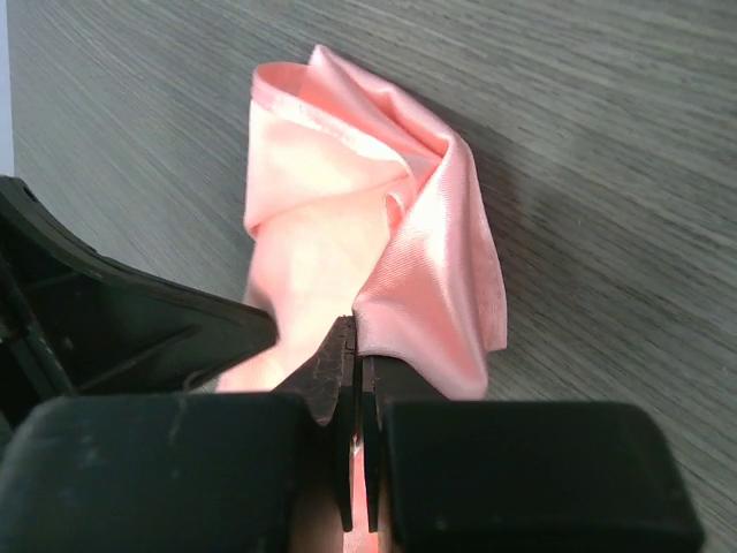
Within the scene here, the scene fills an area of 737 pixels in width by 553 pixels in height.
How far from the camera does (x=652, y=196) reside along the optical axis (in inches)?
4.40

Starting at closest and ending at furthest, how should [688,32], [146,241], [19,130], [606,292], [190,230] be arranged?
1. [688,32]
2. [606,292]
3. [190,230]
4. [146,241]
5. [19,130]

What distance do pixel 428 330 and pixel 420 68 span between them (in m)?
0.086

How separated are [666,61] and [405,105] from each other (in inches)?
2.72

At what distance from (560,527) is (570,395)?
0.117m

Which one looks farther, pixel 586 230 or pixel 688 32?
pixel 586 230

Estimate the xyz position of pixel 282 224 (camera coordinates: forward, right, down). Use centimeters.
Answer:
(18.5, -3.6, -2.1)

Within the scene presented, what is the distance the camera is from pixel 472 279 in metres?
0.125

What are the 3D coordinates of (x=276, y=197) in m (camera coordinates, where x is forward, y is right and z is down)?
(0.173, -0.036, -0.030)

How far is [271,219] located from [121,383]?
3.36 inches

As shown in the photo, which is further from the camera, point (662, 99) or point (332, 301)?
point (332, 301)

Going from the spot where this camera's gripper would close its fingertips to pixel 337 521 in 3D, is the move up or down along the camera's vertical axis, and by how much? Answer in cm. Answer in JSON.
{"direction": "down", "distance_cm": 2.2}

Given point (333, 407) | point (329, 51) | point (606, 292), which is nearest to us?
point (333, 407)

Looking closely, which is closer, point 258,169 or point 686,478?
point 686,478

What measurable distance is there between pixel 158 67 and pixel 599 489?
28.1 cm

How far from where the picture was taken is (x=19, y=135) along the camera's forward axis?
0.413m

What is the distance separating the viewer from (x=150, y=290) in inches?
6.80

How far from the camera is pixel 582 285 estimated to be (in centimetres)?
12.7

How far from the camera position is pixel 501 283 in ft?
0.451

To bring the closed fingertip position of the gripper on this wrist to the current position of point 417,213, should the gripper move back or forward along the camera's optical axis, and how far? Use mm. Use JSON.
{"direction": "back", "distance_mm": 22}

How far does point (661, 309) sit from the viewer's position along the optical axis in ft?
0.378

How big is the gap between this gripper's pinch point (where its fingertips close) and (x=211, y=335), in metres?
0.076

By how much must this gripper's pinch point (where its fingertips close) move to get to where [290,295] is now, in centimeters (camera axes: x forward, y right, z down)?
(4.4, -3.1, -1.0)

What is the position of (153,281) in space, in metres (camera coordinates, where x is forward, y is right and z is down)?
(0.183, -0.088, 0.002)

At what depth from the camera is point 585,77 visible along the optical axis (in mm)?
116

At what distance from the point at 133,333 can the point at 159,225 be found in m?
0.121

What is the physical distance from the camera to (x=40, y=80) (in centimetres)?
35.5
